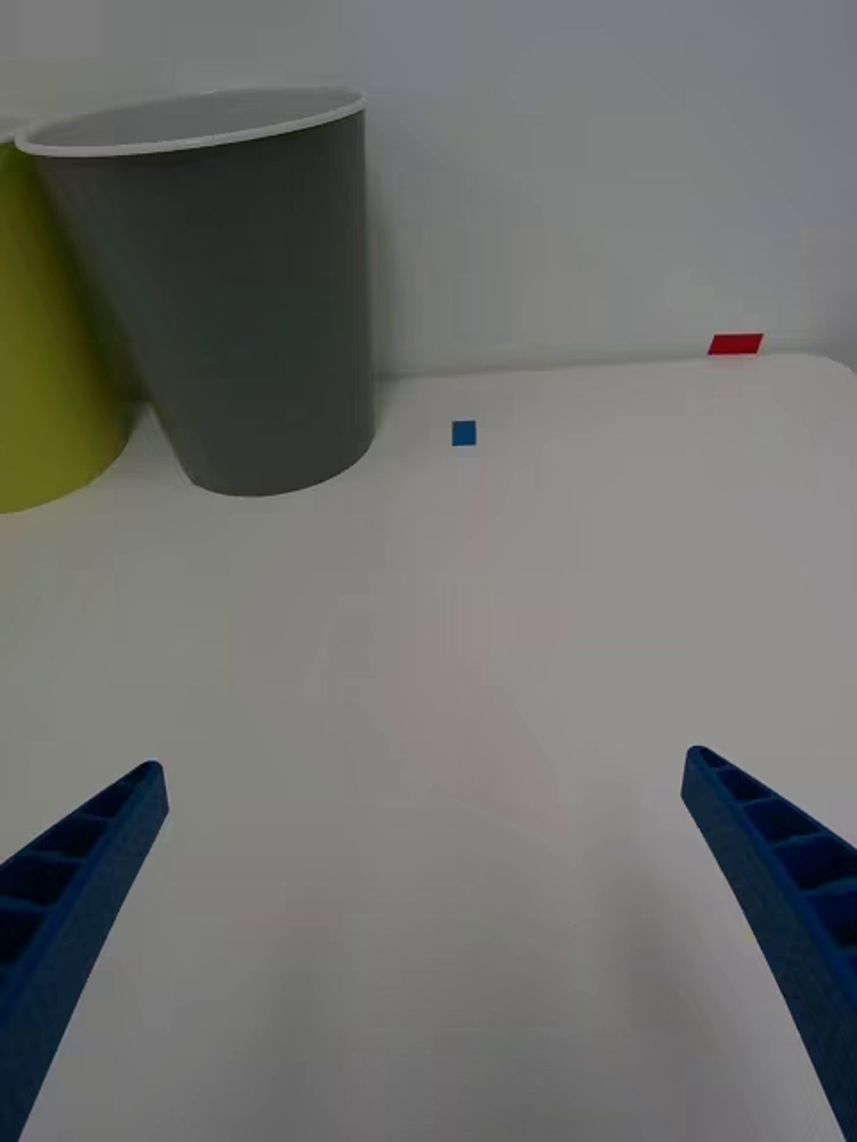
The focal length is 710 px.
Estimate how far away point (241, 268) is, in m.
0.390
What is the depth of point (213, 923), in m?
0.278
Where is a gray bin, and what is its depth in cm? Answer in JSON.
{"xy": [232, 295], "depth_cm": 39.9}
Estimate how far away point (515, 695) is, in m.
0.354
